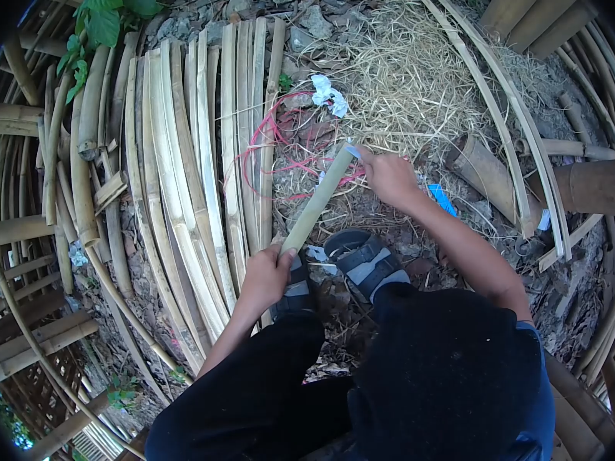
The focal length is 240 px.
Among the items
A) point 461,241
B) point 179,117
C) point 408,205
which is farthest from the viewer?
point 179,117

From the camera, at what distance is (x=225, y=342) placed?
1.026 ft

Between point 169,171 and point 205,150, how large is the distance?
9.9cm

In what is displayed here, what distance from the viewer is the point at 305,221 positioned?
1.383 feet

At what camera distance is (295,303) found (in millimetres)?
470

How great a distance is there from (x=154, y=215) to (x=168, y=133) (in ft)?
0.635

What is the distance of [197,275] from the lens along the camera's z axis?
19.75 inches

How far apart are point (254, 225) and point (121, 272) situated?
535mm

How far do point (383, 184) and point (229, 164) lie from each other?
322 millimetres

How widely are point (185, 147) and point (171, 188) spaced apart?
0.096 m

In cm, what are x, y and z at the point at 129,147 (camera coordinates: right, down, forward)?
(-44.5, -21.0, 44.2)

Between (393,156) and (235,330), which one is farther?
(393,156)

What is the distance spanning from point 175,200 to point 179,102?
234 mm

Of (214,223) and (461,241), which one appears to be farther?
(214,223)

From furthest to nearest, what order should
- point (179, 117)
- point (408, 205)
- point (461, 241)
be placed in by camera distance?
1. point (179, 117)
2. point (408, 205)
3. point (461, 241)

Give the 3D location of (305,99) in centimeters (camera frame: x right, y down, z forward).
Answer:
(-0.4, -28.8, 46.5)

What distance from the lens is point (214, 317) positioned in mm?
518

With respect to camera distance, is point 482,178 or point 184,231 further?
point 184,231

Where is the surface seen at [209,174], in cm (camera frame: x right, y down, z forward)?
(-21.0, -12.1, 46.6)

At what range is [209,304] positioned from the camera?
0.513m

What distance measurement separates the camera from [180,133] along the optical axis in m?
0.447

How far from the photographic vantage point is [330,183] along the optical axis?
1.410 ft

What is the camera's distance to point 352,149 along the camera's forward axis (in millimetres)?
454
